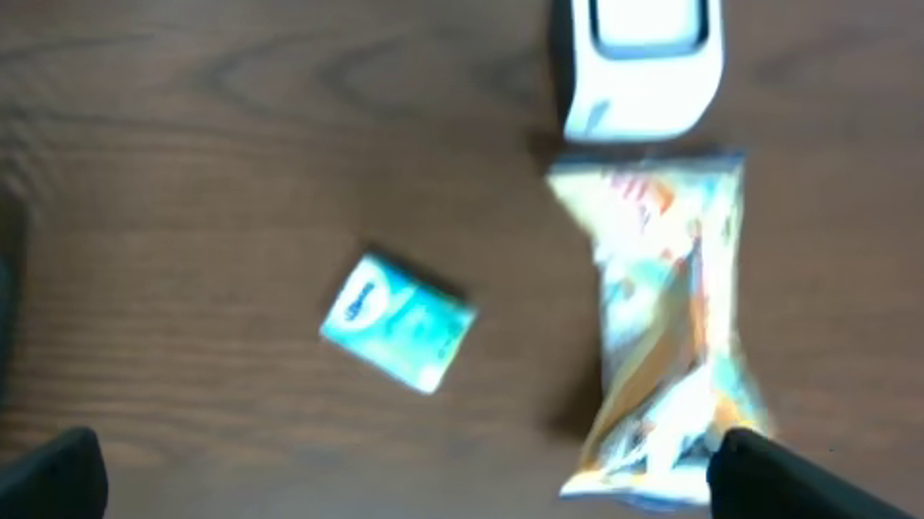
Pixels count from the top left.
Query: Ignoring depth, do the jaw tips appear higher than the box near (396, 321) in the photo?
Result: No.
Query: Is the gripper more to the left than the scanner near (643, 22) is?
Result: Yes.
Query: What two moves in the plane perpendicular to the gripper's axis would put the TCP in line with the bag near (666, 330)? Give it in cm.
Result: Right by 14 cm, then down by 11 cm.
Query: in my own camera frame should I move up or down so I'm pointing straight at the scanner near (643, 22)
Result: Up.
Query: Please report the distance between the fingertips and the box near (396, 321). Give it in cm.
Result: 26 cm.
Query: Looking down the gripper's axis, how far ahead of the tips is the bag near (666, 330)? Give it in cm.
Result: 20 cm.
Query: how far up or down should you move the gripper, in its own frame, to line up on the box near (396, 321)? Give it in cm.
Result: Down by 12 cm.
